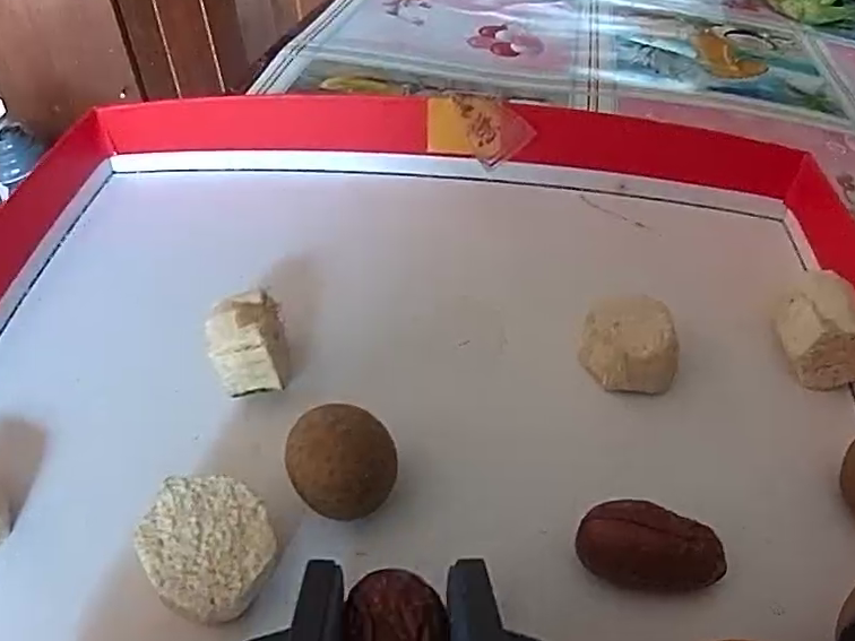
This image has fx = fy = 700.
**Do you know how wide the brown round fruit at pixel (337, 452) is?**
Around 0.9 inches

